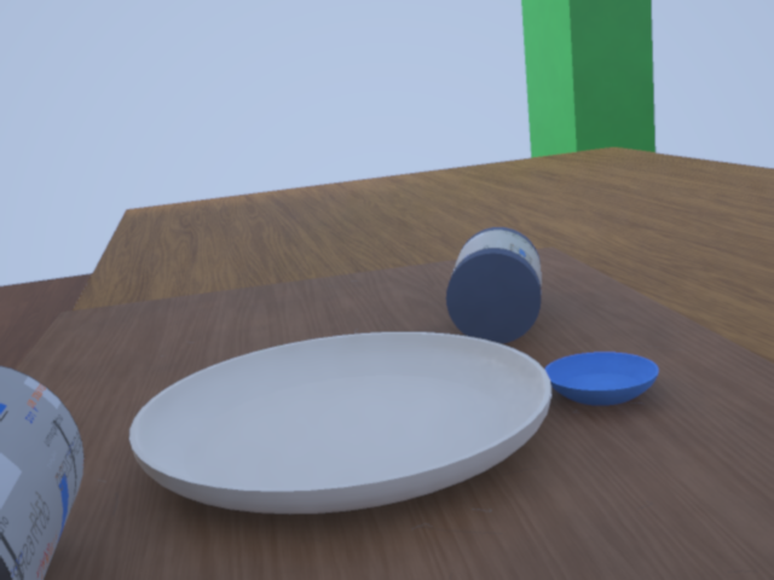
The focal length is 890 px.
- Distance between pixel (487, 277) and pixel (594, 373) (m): 0.091 m
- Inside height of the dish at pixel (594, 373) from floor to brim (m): 0.009 m
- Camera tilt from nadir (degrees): 76°
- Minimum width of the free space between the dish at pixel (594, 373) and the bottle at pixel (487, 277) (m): 0.061 m
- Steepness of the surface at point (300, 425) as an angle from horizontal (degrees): 0°
